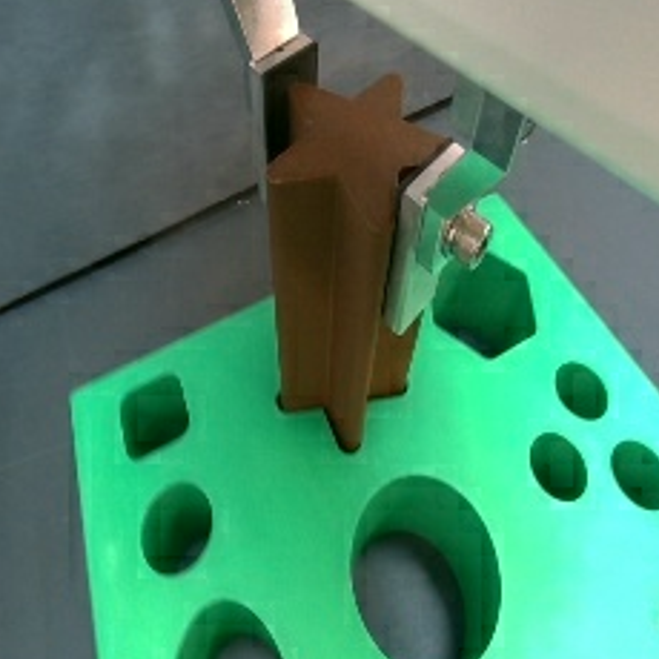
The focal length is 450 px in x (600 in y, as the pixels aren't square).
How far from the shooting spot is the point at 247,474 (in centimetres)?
16.8

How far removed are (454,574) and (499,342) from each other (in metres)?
0.095

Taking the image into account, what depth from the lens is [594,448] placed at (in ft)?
0.578

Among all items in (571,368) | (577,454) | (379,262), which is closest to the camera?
(379,262)

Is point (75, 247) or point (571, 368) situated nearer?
point (571, 368)

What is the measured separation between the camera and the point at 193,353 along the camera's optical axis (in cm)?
19.3

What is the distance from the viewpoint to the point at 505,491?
0.168 metres

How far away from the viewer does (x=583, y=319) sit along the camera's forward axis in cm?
20.5

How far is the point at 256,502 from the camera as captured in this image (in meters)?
0.163

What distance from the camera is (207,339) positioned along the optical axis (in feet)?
0.646

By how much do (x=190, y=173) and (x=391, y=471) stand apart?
20.7cm

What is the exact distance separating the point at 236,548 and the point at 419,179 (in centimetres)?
11.1

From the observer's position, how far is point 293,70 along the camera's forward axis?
0.134m

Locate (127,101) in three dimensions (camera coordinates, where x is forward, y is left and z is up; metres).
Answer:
(0.275, 0.127, 0.107)

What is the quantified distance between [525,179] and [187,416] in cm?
26.8

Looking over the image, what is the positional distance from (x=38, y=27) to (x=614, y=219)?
0.375 meters

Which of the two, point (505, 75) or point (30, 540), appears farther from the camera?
point (30, 540)

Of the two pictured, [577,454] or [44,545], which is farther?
[44,545]

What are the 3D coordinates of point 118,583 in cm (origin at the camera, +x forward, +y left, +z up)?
(14.9, 7.2, -6.5)

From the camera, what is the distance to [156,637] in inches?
5.57

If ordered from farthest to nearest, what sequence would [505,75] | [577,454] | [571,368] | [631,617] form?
[571,368]
[577,454]
[631,617]
[505,75]

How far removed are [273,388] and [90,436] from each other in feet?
0.244

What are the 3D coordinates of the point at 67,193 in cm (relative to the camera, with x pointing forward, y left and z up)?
(26.8, 16.2, 6.3)
